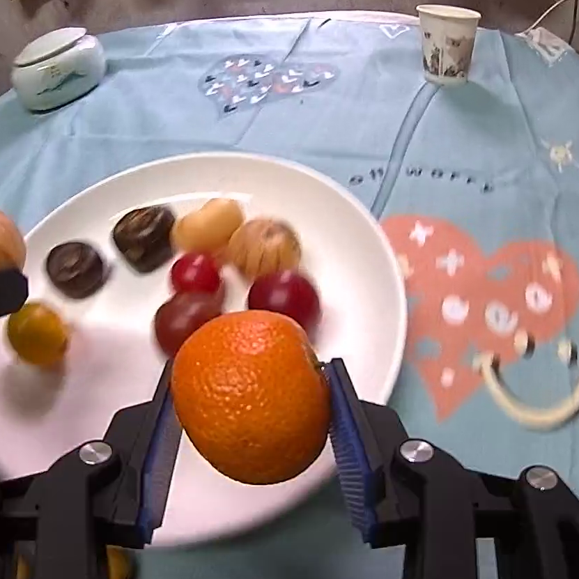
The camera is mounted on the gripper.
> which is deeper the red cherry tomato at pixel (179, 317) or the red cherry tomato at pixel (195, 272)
I'd go with the red cherry tomato at pixel (195, 272).
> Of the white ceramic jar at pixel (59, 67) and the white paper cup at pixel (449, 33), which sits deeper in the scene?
The white ceramic jar is farther.
